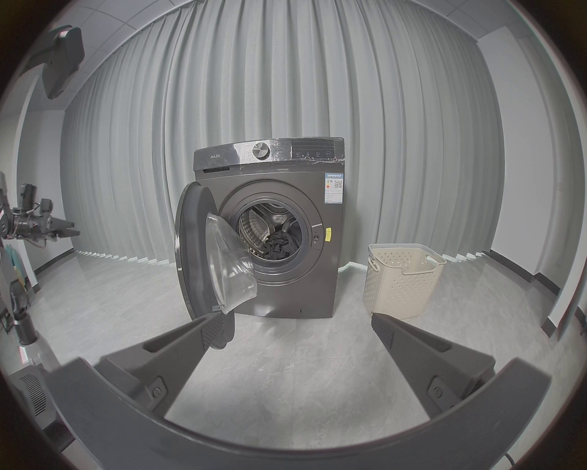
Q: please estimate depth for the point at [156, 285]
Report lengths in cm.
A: Roughly 100.8cm.
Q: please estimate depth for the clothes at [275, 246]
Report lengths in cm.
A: Roughly 82.1cm.
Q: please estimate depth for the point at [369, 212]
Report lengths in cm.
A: Roughly 113.6cm.
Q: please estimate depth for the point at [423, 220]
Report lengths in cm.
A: Roughly 111.2cm.
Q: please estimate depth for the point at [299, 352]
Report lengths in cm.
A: Roughly 60.3cm.
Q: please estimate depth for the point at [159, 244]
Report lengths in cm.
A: Roughly 127.2cm.
